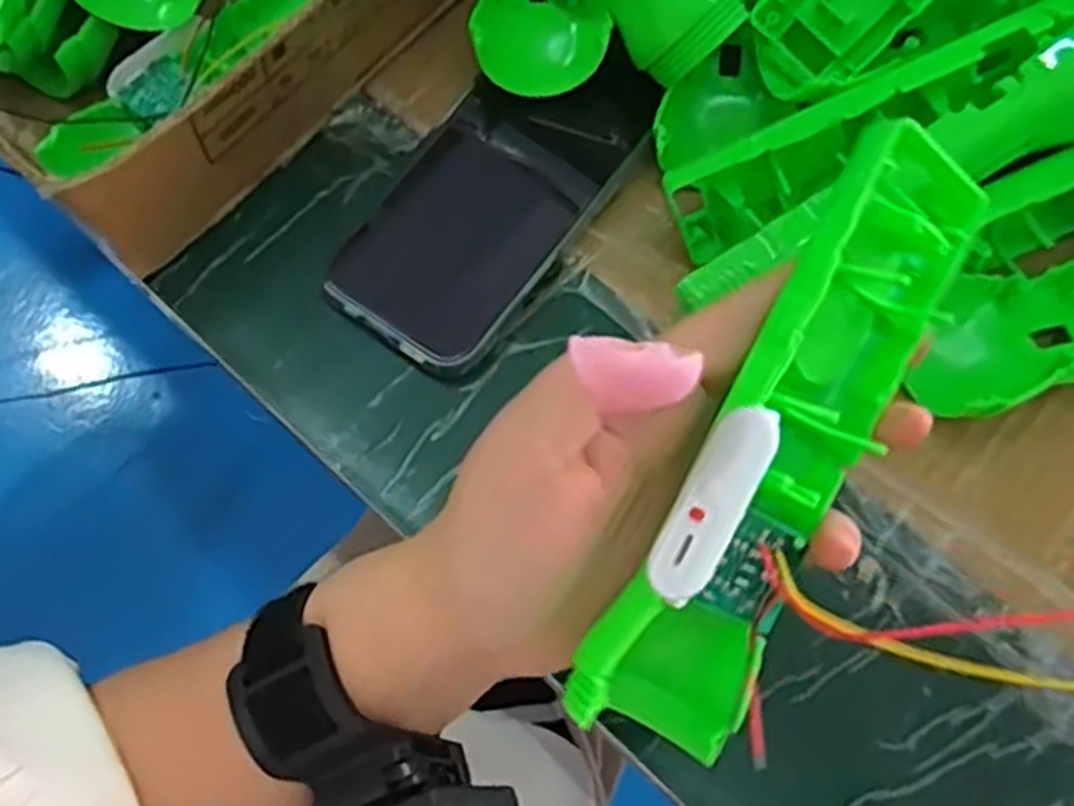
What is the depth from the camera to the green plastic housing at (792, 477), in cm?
23.7
